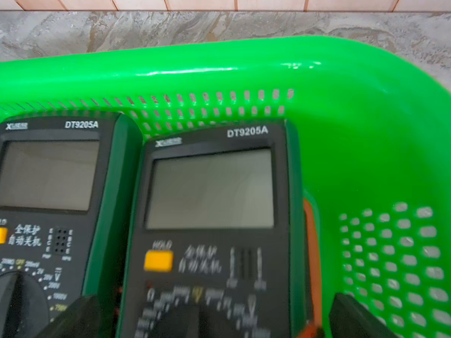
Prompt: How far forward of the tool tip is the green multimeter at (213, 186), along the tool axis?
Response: 4.1 cm.

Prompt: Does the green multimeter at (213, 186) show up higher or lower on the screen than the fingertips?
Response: Higher.

